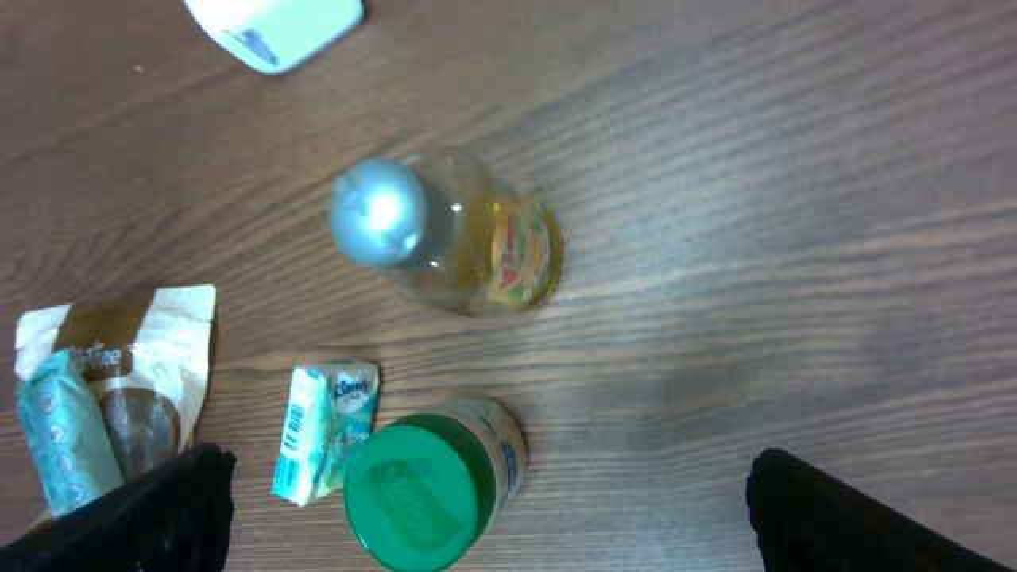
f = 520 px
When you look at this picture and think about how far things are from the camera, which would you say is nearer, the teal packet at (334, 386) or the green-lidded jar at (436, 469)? the green-lidded jar
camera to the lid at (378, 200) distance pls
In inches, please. around 5.5 in
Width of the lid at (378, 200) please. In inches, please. around 1.1 in
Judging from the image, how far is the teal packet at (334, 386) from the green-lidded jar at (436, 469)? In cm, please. around 9.2 cm
